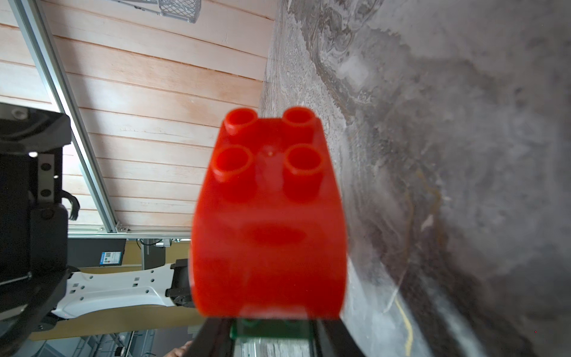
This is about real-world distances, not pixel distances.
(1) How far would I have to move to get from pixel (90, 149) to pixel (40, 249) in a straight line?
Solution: about 19.6 inches
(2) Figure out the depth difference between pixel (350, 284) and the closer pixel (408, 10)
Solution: about 1.1 inches
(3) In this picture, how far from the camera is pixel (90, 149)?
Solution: about 19.5 inches
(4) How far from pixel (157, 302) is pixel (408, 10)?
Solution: about 18.6 inches
